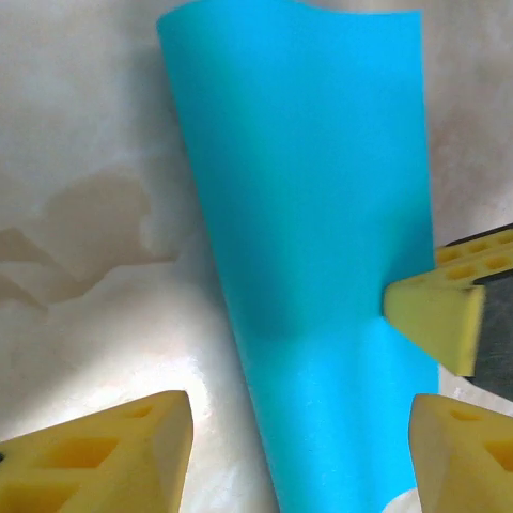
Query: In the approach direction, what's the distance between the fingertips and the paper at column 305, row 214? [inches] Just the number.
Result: 1.8
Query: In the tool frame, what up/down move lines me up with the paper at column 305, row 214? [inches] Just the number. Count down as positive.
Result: -1.2
